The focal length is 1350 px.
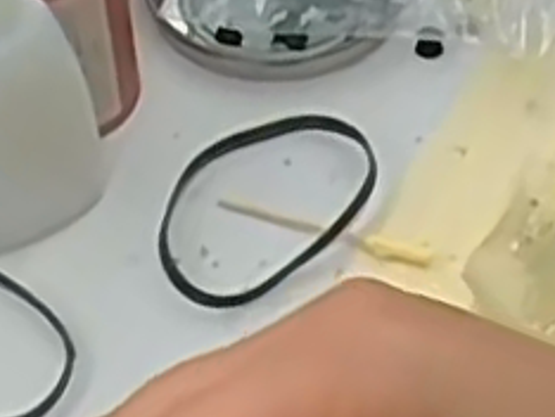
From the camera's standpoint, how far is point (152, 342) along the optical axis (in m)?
0.329

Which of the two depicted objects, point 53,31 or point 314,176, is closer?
point 53,31

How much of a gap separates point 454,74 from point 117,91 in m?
0.096

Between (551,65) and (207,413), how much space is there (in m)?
0.225

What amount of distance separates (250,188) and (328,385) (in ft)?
0.600

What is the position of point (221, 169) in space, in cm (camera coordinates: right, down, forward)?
(-1.5, -1.1, 37.2)

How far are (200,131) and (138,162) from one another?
0.020m

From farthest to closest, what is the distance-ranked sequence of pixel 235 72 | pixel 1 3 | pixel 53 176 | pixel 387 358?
1. pixel 235 72
2. pixel 53 176
3. pixel 1 3
4. pixel 387 358

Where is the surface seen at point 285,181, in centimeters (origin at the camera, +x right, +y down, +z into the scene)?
(0.2, -0.7, 36.8)

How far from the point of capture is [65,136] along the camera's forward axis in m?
0.345

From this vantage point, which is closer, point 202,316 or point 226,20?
point 202,316

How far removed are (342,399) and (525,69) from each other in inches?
8.61

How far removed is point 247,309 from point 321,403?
0.153 metres

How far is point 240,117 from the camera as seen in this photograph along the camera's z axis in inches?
15.08

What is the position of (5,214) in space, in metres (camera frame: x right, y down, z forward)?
(-0.070, 0.001, 0.348)

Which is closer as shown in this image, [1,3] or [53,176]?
[1,3]

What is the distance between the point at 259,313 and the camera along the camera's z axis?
0.338 meters

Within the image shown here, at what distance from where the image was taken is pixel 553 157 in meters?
0.329

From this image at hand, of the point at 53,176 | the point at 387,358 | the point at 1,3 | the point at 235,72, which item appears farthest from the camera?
the point at 235,72

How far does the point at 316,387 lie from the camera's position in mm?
187

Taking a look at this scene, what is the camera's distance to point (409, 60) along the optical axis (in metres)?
0.390

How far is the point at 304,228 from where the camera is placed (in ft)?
1.172

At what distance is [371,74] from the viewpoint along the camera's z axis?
384 mm
